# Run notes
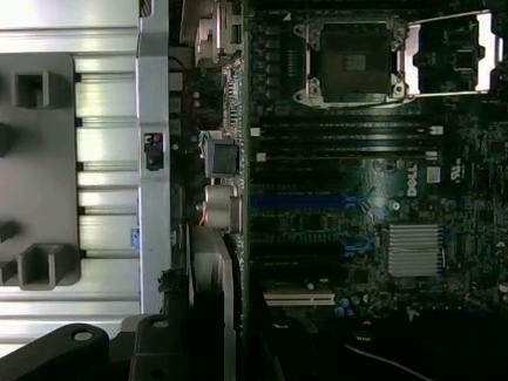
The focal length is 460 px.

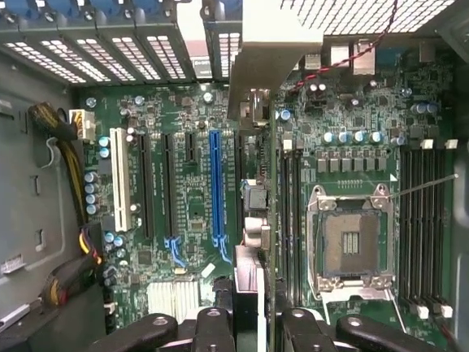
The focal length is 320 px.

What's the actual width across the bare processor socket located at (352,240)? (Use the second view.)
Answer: About 7.8 cm, judging by the image.
